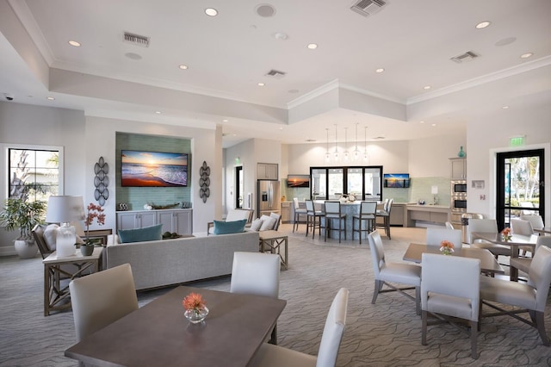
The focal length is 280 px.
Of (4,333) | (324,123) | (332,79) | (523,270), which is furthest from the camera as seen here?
(324,123)

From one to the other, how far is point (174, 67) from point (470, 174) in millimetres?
7522

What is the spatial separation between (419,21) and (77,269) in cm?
615

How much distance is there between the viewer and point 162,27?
4.13 meters

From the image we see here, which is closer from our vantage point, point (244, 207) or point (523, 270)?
point (523, 270)

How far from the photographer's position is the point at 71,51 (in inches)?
192

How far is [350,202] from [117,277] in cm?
763

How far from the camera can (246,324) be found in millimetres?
1669

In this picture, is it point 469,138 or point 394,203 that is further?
point 394,203

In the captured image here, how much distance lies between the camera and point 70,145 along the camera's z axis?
688 centimetres

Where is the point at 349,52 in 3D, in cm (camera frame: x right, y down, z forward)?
(128, -229, 489)

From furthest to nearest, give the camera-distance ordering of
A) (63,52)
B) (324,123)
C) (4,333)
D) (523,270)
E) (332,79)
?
(324,123) → (332,79) → (63,52) → (523,270) → (4,333)

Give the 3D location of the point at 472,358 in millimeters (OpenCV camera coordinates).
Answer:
(1780, 1585, 2539)

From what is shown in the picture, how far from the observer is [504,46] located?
4.71 metres

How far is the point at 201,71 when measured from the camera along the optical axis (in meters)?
5.69

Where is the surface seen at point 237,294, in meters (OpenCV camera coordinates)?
(-0.29, 0.85, 2.15)

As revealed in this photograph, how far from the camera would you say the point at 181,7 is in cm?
365

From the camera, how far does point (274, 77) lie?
19.6 feet

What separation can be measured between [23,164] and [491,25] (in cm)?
955

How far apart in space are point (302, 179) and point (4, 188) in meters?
9.28

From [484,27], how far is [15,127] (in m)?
9.29

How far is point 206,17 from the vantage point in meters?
3.88

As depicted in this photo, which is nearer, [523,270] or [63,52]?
[523,270]
